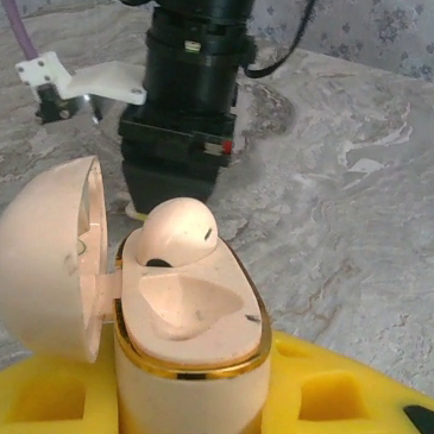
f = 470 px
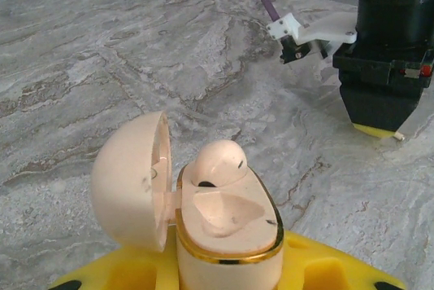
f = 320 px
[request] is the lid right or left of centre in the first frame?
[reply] left
